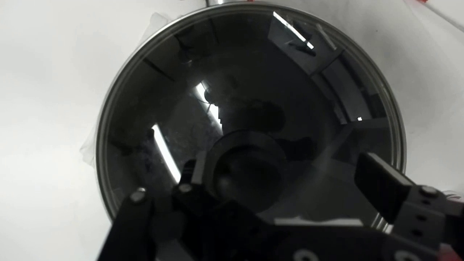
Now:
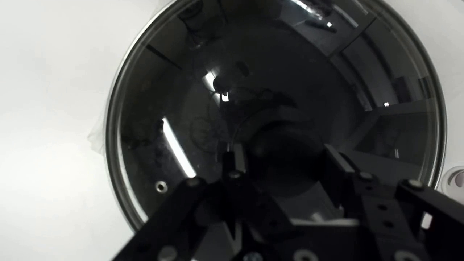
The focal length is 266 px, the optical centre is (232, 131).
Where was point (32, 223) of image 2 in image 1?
[29, 227]
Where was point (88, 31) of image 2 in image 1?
[85, 48]
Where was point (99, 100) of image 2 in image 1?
[93, 113]
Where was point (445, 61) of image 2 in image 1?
[432, 84]
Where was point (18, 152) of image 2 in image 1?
[18, 159]
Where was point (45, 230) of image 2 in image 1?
[41, 233]
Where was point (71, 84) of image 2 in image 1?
[67, 97]
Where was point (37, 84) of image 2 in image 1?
[37, 96]
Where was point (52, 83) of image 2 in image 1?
[50, 95]
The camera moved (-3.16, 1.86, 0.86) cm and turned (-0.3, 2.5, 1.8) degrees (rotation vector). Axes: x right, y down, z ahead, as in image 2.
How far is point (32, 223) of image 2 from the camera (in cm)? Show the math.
In image 1: (29, 227)
Lens distortion: small
Without the rotation = (29, 227) rotated by (0.3, -2.5, -1.8) degrees = (14, 235)
Parallax in x = 14 - 32 = -18 px
Pixels from centre = 14 - 232 = -218 px
Depth = (focal length × move right - pixels from centre × move ahead) / parallax = (266 × (-3.16) - (-218) × 0.86) / (-18) = (-840.56 - (-187.48)) / (-18) = -653.08 / (-18) = 36.3 cm
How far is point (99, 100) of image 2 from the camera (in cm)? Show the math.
In image 1: (93, 113)
Lens distortion: small
Without the rotation = (93, 113) rotated by (0.3, -2.5, -1.8) degrees = (77, 116)
Parallax in x = 77 - 99 = -22 px
Pixels from centre = 77 - 232 = -155 px
Depth = (focal length × move right - pixels from centre × move ahead) / parallax = (266 × (-3.16) - (-155) × 0.86) / (-22) = (-840.56 - (-133.3)) / (-22) = -707.26 / (-22) = 32.1 cm
